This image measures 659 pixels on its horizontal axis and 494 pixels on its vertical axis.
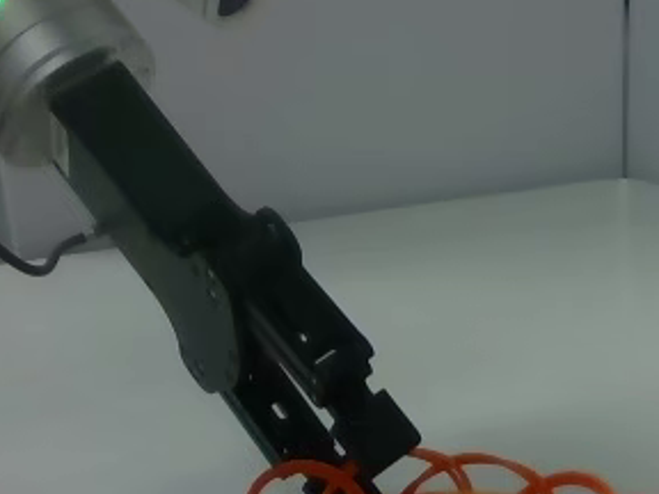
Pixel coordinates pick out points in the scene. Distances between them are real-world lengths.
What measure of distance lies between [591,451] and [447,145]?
1.280 feet

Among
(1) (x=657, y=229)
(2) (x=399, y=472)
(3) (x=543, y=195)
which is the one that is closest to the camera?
(2) (x=399, y=472)

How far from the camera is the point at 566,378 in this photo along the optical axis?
0.564 m

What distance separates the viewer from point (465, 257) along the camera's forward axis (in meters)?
0.743

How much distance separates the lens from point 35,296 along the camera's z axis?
0.724m

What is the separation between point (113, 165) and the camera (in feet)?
1.236

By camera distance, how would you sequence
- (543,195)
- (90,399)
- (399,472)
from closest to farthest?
(399,472) < (90,399) < (543,195)

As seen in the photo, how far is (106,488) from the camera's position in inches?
19.36

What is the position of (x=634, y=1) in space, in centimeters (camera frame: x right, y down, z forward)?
(18.9, -15.2, 86.1)

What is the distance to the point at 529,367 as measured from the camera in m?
0.578

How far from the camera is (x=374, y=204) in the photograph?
0.854 metres

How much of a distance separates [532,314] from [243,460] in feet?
0.629

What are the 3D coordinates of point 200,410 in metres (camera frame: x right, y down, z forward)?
(-0.052, 0.066, 0.558)

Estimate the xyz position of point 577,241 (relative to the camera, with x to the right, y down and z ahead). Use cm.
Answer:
(13.7, -0.3, 75.9)

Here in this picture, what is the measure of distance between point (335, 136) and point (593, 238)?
0.173 m

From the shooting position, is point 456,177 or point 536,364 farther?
point 456,177

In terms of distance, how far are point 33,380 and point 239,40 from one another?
28.0cm

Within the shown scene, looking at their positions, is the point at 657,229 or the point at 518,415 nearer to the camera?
the point at 518,415

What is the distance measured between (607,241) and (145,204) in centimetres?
43.1

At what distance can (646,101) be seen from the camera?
2.835 ft

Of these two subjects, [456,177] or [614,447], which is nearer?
[614,447]

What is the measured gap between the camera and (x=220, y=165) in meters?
0.821

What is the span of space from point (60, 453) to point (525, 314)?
23.2 centimetres
